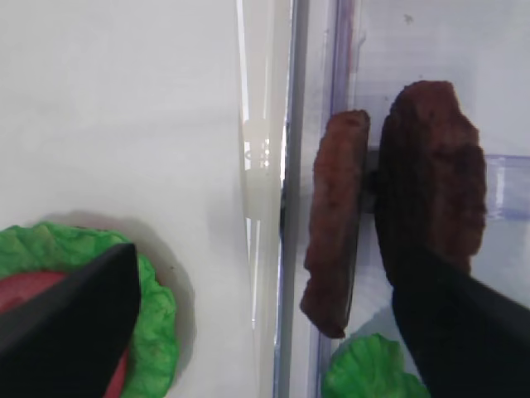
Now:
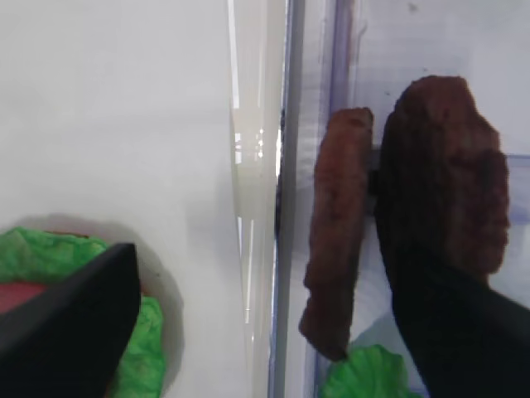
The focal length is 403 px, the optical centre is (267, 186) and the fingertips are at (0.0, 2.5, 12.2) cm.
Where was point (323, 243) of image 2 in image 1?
[321, 229]
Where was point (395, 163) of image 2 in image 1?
[391, 162]
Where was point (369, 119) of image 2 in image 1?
[365, 120]
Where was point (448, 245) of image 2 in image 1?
[432, 231]
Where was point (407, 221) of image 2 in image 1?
[400, 214]
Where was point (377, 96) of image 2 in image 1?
[376, 102]
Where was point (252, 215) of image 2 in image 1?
[260, 216]
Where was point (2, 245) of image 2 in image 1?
[30, 238]
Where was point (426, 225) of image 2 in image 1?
[415, 214]
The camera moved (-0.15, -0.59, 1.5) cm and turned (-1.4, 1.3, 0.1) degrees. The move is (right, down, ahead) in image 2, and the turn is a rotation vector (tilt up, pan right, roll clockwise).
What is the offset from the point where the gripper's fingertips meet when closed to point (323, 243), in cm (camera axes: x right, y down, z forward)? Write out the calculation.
Same point in image 1: (321, 229)
Lens distortion: small
With the camera's turn undone = (321, 229) rotated by (1.4, -1.3, -0.1) degrees = (312, 219)
Disparity in y = 219 - 243 = -24 px
Pixels from centre = 219 - 186 = 33 px
Depth = (focal length · move down - pixels from centre · move ahead) / disparity = (403 · (-0.59) - 33 · 1.5) / (-24) = (-237.77 - 49.5) / (-24) = -287.27 / (-24) = 12.0 cm
Right of the camera = (x - centre x) · depth / focal length = (323 - 267) · 12.0 / 403 = 1.7 cm
Down from the camera = (y - centre y) · depth / focal length = (243 - 186) · 12.0 / 403 = 1.7 cm
Offset = (right, down, depth) - fingertips = (1.7, 1.7, 12.0) - (0.0, 2.5, 12.2) = (1.7, -0.8, -0.2) cm
Is that point where the fingertips would close? yes
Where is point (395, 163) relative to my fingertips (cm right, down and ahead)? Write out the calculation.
Same point in image 1: (391, 162)
Lens distortion: small
With the camera's turn undone = (391, 162) rotated by (1.4, -1.3, -0.1) degrees = (381, 152)
Disparity in x = 381 - 395 = -14 px
Pixels from centre = 381 - 267 = 114 px
Depth = (focal length · move right - pixels from centre · move ahead) / disparity = (403 · (-0.15) - 114 · 1.5) / (-14) = (-60.45 - 171) / (-14) = -231.45 / (-14) = 16.5 cm
Right of the camera = (x - centre x) · depth / focal length = (395 - 267) · 16.5 / 403 = 5.2 cm
Down from the camera = (y - centre y) · depth / focal length = (163 - 186) · 16.5 / 403 = -0.9 cm
Offset = (right, down, depth) - fingertips = (5.2, -0.9, 16.5) - (0.0, 2.5, 12.2) = (5.2, -3.4, 4.3) cm
Is that point where the fingertips would close? no
